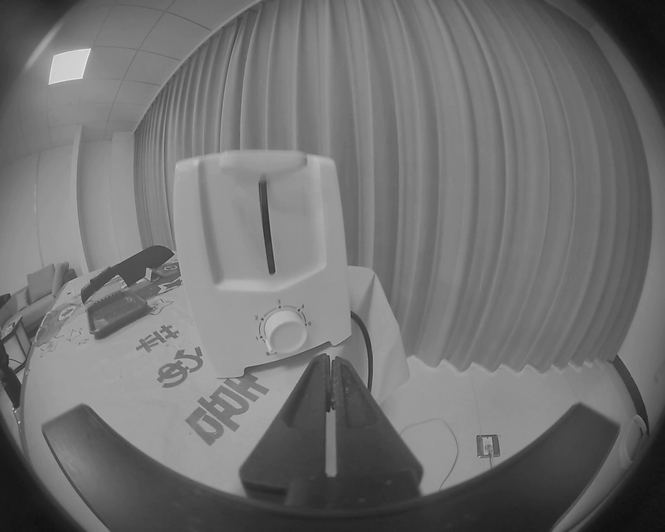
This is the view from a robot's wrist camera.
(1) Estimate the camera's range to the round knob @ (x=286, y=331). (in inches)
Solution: 4.6
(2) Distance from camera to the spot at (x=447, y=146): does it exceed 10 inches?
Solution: Yes
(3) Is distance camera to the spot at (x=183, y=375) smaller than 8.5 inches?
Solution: Yes
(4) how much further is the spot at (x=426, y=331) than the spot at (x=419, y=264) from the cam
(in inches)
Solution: 4.8
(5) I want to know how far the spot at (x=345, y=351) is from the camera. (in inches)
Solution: 6.6
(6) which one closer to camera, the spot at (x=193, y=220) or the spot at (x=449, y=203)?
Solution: spot at (x=193, y=220)
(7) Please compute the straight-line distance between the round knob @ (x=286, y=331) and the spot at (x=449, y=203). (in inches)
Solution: 32.1
